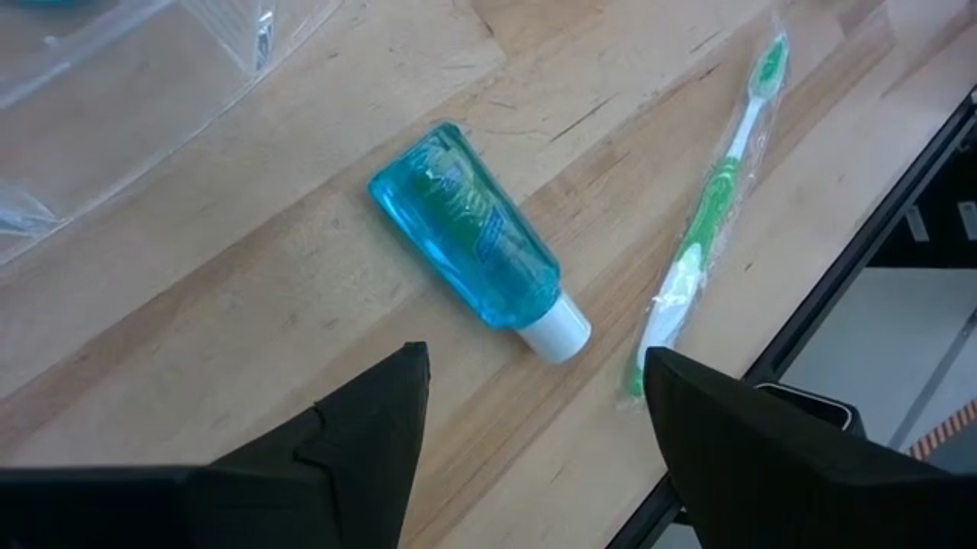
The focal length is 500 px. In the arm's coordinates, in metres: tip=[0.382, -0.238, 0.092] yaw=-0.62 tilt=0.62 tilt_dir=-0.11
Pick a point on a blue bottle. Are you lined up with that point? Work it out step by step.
Blue bottle: pixel (473, 252)
Going straight down, the gripper lands at: (412, 325)
Error right in the picture ≈ 0.013 m
Error up in the picture ≈ 0.025 m
Picture right, in the arm's axes = (cos(yaw), sin(yaw)) = (cos(-0.62), sin(-0.62)) = (0.814, -0.581)
Picture up, in the arm's axes = (-sin(yaw), cos(yaw)) = (0.581, 0.814)
Move = error right * picture right + error up * picture up = 0.013 * (0.814, -0.581) + 0.025 * (0.581, 0.814) = (0.025, 0.013) m
Target = tip + move = (0.382, -0.238) + (0.025, 0.013) = (0.407, -0.225) m
Length of the move = sqrt(0.025^2 + 0.013^2) = 0.028 m
Lined up (within 0.02 m)? 0.028 >= 0.02, so no
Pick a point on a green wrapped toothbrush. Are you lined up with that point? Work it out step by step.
Green wrapped toothbrush: pixel (710, 227)
Going straight down, the gripper lands at: (412, 325)
Error right in the picture ≈ 0.132 m
Error up in the picture ≈ 0.035 m
Picture right, in the arm's axes = (cos(yaw), sin(yaw)) = (cos(-0.62), sin(-0.62)) = (0.814, -0.581)
Picture up, in the arm's axes = (-sin(yaw), cos(yaw)) = (0.581, 0.814)
Move = error right * picture right + error up * picture up = 0.132 * (0.814, -0.581) + 0.035 * (0.581, 0.814) = (0.128, -0.048) m
Target = tip + move = (0.382, -0.238) + (0.128, -0.048) = (0.510, -0.286) m
Length of the move = sqrt(0.128^2 + (-0.048)^2) = 0.137 m
Lined up (within 0.02 m)? 0.137 >= 0.02, so no
